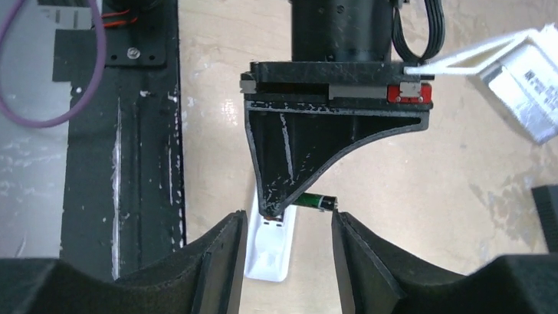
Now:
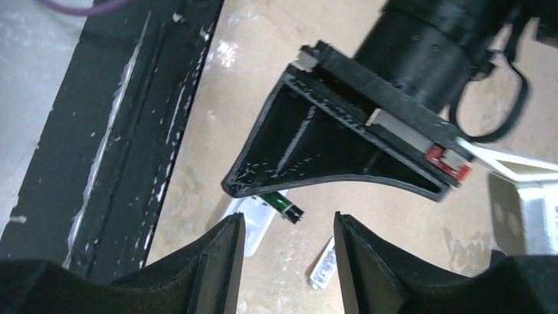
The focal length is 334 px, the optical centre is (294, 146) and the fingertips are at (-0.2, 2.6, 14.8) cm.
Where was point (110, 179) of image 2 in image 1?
[133, 253]
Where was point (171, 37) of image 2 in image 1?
[144, 111]
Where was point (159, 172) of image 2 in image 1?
[174, 232]
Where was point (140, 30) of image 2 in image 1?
[116, 116]
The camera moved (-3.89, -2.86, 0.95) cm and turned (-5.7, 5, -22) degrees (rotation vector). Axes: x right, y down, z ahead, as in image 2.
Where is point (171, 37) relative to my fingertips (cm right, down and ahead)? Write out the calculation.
Same point in image 1: (144, 111)
Lens distortion: small
With the camera's turn undone = (144, 111) rotated by (5.7, -5, 22) degrees = (137, 12)
Disparity in x = 137 − 171 = -34 px
Pixels from centre = 137 − 294 = -157 px
Depth = (focal length × move right − pixels from centre × move ahead) ÷ disparity = (334 × (-3.89) − (-157) × 0.95) ÷ (-34) = (-1299.26 − (-149.15)) ÷ (-34) = -1150.11 ÷ (-34) = 33.8 cm
Right of the camera ≈ -12.6 cm
Down from the camera ≈ -11.2 cm
Offset = (right, down, depth) − fingertips = (-12.6, -11.2, 33.8) − (-0.2, 2.6, 14.8) = (-12.4, -13.8, 19.0) cm
Between the fingers? no
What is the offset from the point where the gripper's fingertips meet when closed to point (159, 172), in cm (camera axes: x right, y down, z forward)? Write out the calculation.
Same point in image 1: (174, 232)
Lens distortion: small
With the camera's turn undone = (174, 232) rotated by (5.7, -5, 22) degrees = (124, 143)
Disparity in x = 124 − 159 = -35 px
Pixels from centre = 124 − 294 = -170 px
Depth = (focal length × move right − pixels from centre × move ahead) ÷ disparity = (334 × (-3.89) − (-170) × 0.95) ÷ (-35) = (-1299.26 − (-161.5)) ÷ (-35) = -1137.76 ÷ (-35) = 32.5 cm
Right of the camera = (x − centre x) × depth ÷ focal length = (159 − 294) × 32.5 ÷ 334 = -13.1 cm
Down from the camera = (y − centre y) × depth ÷ focal length = (172 − 146) × 32.5 ÷ 334 = 2.5 cm
Offset = (right, down, depth) − fingertips = (-13.1, 2.5, 32.5) − (-0.2, 2.6, 14.8) = (-12.9, -0.1, 17.7) cm
Between the fingers? no
